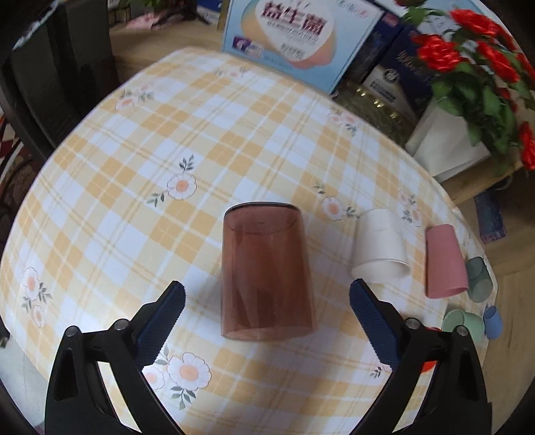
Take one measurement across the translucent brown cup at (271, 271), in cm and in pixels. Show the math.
Actual size ≈ 6.2 cm
Edges: (221, 271), (309, 271)
Size in the image = 309 - 221 = 88 px
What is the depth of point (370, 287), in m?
0.212
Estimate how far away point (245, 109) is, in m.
0.252
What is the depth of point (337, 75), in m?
0.320
